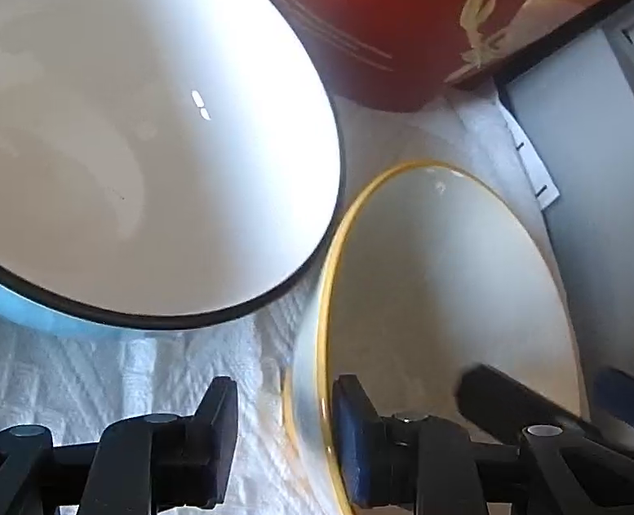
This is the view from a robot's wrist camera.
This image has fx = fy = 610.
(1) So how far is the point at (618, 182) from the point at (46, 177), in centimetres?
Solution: ~30.1 centimetres
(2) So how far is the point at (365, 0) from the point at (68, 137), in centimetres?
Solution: ~14.0 centimetres
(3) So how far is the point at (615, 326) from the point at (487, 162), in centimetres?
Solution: ~13.0 centimetres
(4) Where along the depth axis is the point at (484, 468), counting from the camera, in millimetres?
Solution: ~93 millimetres
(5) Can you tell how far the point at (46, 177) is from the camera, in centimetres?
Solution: ~19.0 centimetres
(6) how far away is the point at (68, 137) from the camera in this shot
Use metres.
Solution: ~0.196 metres
